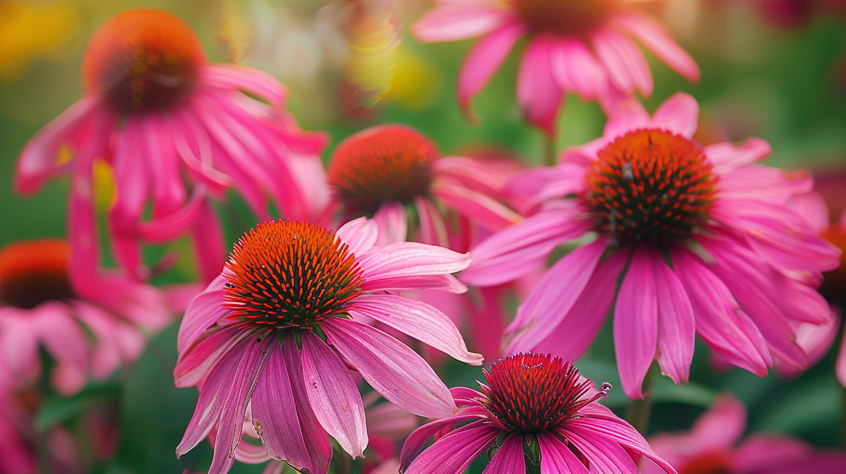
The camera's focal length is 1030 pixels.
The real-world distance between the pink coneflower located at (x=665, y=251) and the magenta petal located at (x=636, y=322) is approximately 0.03 m.
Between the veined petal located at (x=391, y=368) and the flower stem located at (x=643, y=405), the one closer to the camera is the veined petal.
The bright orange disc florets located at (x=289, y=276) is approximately 0.03 m in width.
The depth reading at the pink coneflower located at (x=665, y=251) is 0.29 m.
